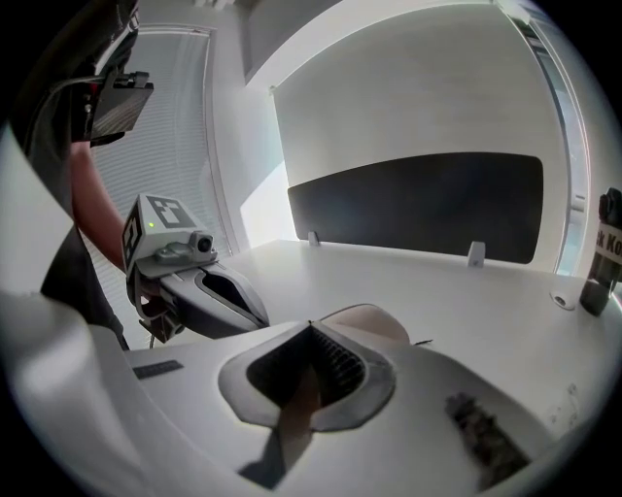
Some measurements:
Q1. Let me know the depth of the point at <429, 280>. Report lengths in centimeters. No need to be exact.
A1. 25 centimeters

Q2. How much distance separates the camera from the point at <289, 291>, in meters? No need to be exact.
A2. 0.32 meters

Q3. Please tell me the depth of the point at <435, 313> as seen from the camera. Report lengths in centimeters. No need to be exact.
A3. 18 centimeters

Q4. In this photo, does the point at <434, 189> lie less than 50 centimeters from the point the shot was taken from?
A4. Yes

